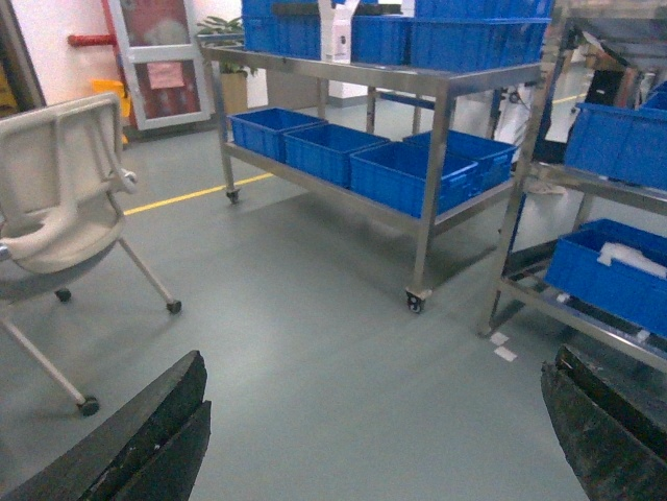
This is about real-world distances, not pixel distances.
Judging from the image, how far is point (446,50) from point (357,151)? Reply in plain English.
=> Looks like 51 centimeters.
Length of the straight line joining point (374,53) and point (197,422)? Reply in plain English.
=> Roughly 186 centimeters in a straight line.
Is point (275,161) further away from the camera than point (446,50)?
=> Yes
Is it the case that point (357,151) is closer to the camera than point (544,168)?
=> No
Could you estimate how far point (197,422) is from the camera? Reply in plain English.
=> About 9 centimeters.
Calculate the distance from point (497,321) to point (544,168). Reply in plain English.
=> I'd say 69 centimeters.
